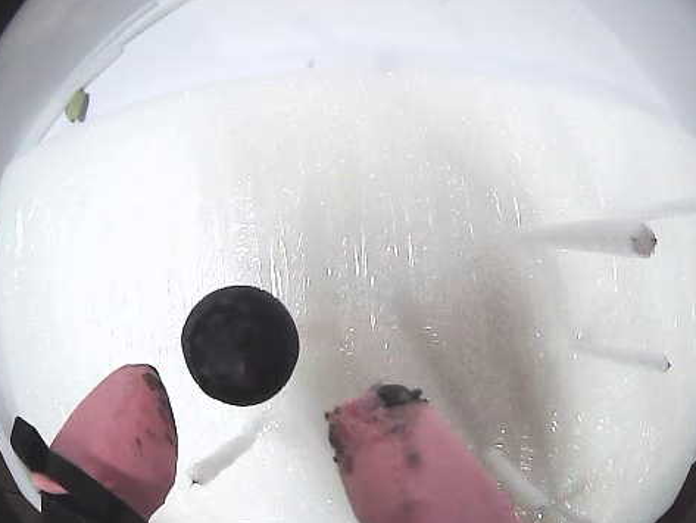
From the lens, the point at (427,264) is about 7 inches away.
The vector from the point at (427,264) to the point at (325,167) has a length of 2 inches.
The camera sees the point at (325,167) at a depth of 7 inches.
The straight-line distance between the point at (424,176) and the point at (212,106) is 3 inches.
From the lens, the point at (424,176) is about 7 inches away.
The point at (443,171) lies at roughly 7 inches from the camera.
